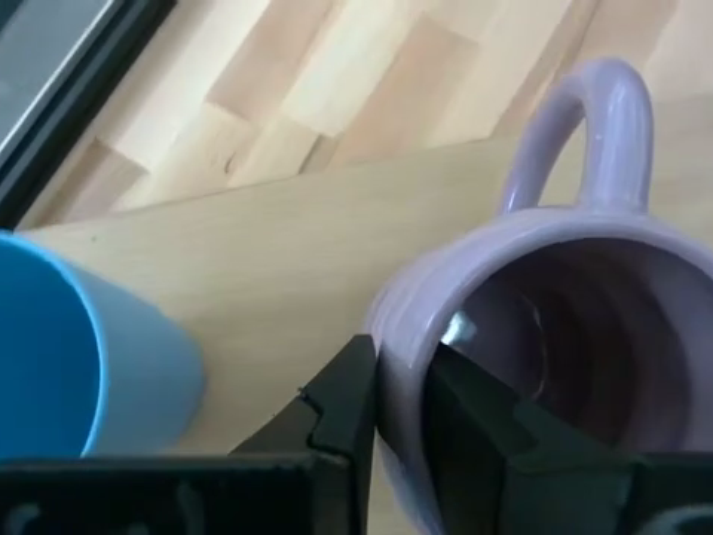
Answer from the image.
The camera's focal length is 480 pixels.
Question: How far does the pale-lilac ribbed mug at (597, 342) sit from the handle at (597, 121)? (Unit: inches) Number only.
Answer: 2.7

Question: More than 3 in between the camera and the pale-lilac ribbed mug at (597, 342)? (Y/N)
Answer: Y

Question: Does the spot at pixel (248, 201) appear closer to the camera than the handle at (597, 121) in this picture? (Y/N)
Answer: N

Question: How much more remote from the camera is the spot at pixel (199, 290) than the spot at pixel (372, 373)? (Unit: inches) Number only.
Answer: 5.3

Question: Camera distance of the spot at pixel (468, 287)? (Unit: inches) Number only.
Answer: 3.6

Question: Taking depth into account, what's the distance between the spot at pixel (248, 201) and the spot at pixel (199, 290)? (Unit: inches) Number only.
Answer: 1.9

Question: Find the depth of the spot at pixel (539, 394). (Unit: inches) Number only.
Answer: 6.4

